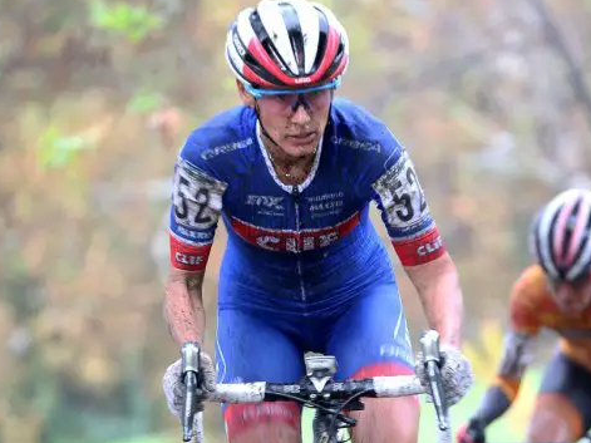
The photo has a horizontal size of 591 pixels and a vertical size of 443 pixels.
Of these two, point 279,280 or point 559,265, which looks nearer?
point 279,280

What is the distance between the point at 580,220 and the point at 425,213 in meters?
4.79

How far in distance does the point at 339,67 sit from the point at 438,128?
36.4 m

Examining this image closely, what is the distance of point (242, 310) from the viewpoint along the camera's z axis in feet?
33.6

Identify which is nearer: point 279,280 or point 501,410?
point 279,280

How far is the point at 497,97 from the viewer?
4817 cm

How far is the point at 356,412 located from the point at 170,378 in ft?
2.95

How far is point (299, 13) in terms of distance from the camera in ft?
29.5

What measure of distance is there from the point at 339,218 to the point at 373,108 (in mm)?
35060

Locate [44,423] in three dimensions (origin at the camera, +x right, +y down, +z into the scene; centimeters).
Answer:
(-449, 361, 4650)

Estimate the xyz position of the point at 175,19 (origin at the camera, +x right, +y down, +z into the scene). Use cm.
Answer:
(-131, -219, 2816)

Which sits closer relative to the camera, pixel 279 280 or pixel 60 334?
pixel 279 280

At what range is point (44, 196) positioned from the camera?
40.6 meters

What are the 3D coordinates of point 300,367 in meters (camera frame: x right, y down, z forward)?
(0.02, 0.57, 10.13)

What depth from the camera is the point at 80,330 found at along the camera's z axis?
137 ft

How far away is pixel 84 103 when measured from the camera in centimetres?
3948

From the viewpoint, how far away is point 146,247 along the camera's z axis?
44.7m

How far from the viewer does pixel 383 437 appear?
29.5 feet

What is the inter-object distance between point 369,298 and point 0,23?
843 inches

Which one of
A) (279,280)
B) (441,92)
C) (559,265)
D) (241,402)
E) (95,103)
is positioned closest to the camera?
(241,402)

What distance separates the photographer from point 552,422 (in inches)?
590

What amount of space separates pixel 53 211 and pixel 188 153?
109ft

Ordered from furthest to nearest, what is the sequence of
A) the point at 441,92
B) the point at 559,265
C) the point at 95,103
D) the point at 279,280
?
the point at 441,92 → the point at 95,103 → the point at 559,265 → the point at 279,280
